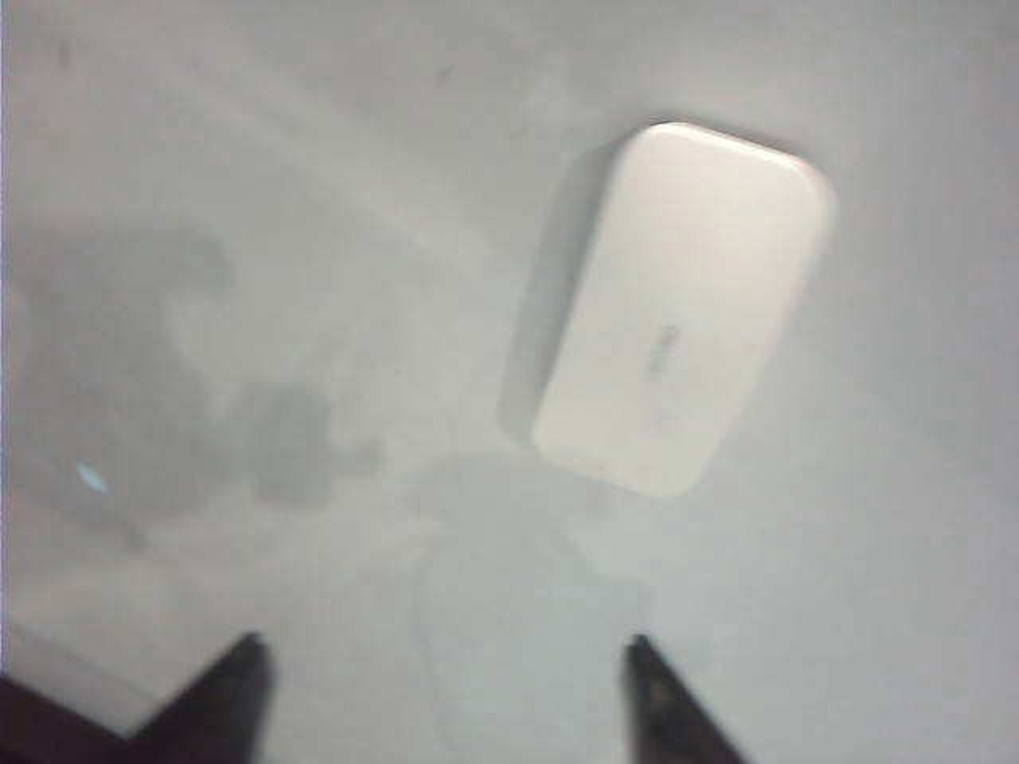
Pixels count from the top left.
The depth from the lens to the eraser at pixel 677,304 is 247 millimeters.
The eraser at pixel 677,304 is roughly 70 millimeters across.
